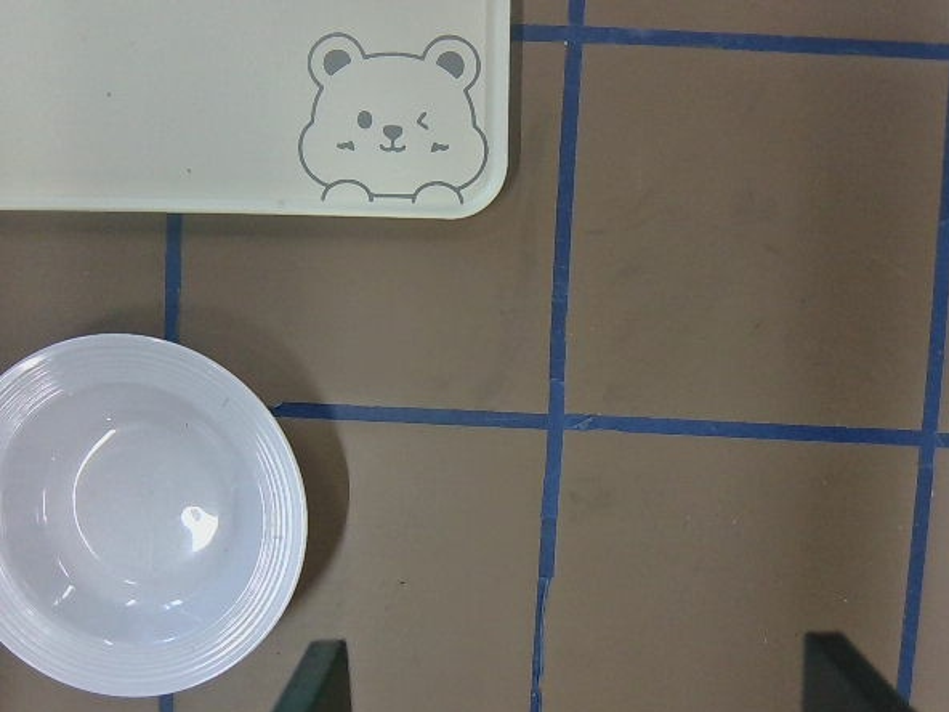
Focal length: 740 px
1. Depth reading at the plate at (154,501)?
47.5 cm
2. What's the lateral misalignment of the plate at (154,501) relative to the jaws?
24.5 cm left
